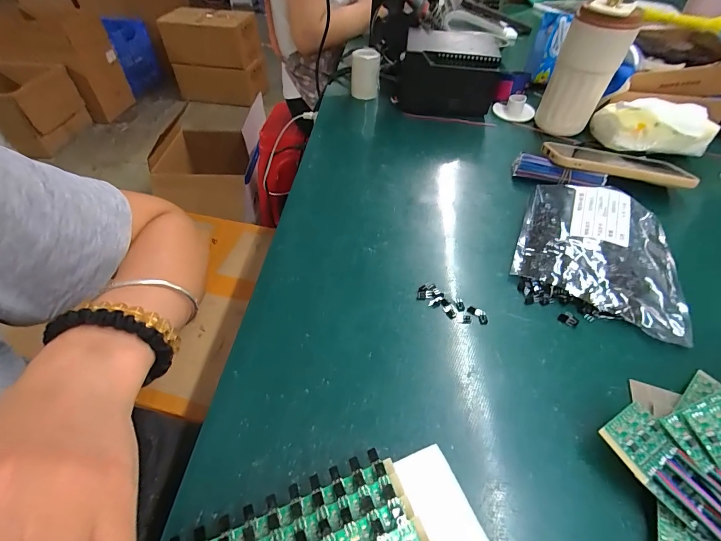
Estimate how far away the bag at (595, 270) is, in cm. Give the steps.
Endpoints: (516, 243), (691, 321)
True size ≈ 18.8 cm
Size in pixels = √((691 - 516)² + (321 - 243)²) = 192 px
Focal length ≈ 350 px
Depth = focal length · true size / size in pixels = 350 · 18.8 / 192 = 34.3 cm
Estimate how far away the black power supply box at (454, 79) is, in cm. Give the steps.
Endpoints: (397, 73), (500, 73)
True size ≈ 17.0 cm
Size in pixels = 500 - 397 = 103 px
Depth = focal length · true size / size in pixels = 350 · 17.0 / 103 = 57.8 cm
